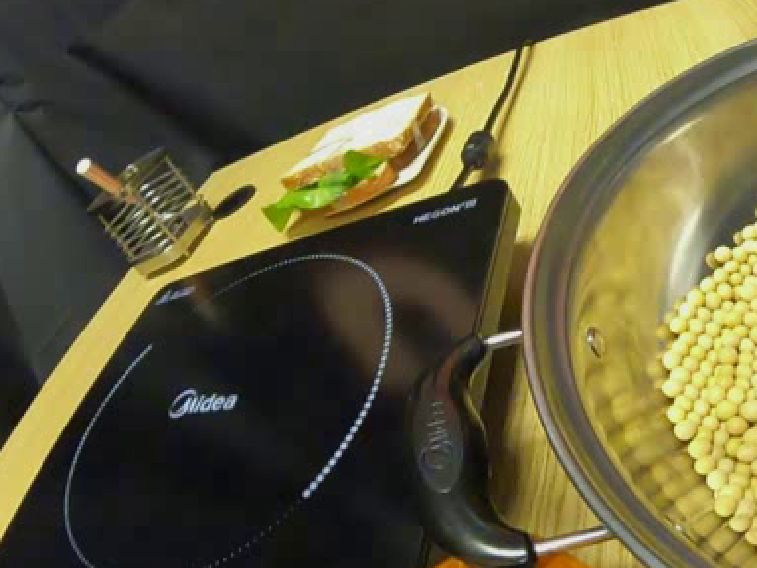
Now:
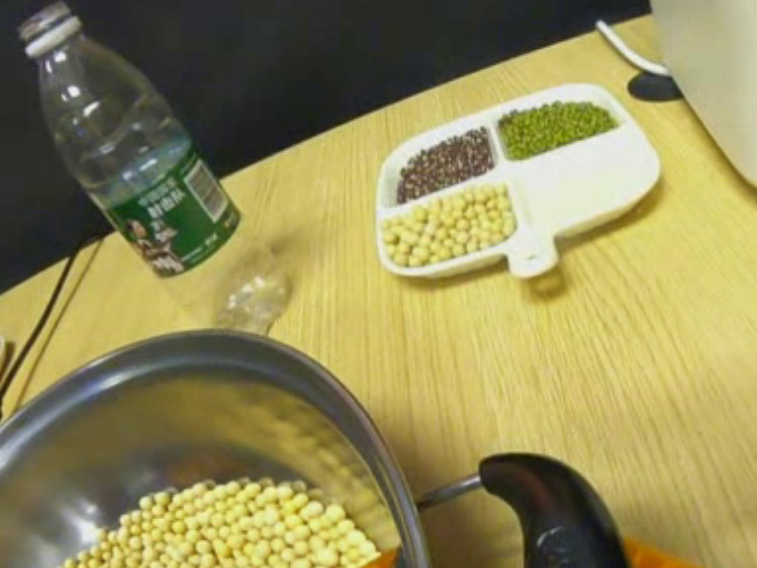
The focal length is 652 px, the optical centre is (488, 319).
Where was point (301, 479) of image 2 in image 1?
out of view
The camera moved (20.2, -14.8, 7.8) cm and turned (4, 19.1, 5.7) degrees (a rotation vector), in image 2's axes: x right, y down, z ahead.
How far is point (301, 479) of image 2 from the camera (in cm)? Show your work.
In image 1: out of view, so can't triangulate
Estimated depth ≈ 21.5 cm
